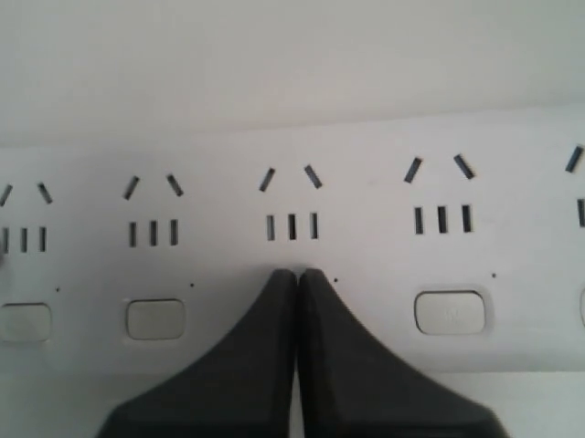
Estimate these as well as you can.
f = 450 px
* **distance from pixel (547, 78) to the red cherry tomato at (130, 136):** not in this picture
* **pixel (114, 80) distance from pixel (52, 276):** 3 inches
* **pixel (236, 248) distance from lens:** 5 inches
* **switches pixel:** (156, 319)
